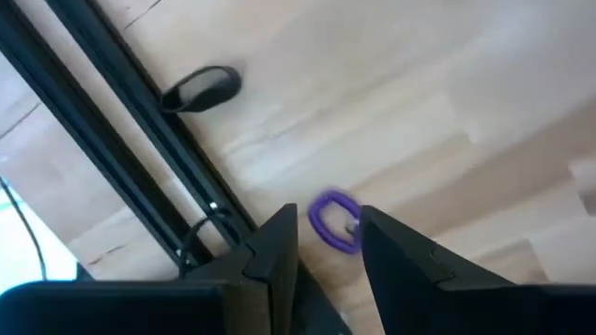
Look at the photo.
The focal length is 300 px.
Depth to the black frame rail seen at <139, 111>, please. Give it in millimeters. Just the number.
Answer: 220
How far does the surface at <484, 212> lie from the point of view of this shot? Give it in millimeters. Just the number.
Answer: 226
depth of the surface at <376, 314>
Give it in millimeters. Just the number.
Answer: 272
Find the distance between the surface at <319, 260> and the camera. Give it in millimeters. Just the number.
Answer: 263
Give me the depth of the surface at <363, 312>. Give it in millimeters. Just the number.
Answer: 274
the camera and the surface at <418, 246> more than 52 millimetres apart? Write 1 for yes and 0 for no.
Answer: 1
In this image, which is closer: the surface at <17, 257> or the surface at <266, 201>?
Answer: surface at <266, 201>
